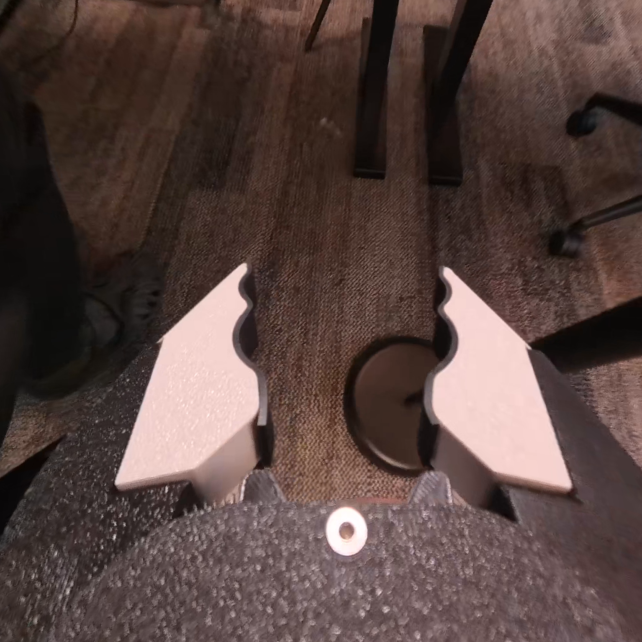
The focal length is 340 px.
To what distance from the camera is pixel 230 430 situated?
0.072m

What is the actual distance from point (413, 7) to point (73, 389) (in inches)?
52.93

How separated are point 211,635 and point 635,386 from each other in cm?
86.4

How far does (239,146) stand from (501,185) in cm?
64.5

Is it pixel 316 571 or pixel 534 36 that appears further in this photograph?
pixel 534 36

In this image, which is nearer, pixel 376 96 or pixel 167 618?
pixel 167 618

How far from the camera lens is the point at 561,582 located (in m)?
0.045

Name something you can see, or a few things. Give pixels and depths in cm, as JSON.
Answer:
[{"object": "desk legs", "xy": [386, 46], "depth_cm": 69.7}]

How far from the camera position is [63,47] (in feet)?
2.980

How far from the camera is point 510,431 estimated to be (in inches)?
2.63

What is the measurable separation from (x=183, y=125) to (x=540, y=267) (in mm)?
911

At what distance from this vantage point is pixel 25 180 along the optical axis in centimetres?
36.4

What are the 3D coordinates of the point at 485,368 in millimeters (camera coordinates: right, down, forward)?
(41, 11, 81)

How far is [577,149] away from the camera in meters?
0.792

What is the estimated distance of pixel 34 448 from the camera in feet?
2.068

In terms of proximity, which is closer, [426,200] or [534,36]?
[426,200]

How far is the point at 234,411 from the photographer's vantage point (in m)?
0.075

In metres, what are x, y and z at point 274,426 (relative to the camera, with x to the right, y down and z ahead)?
(-0.077, 0.183, 0.626)
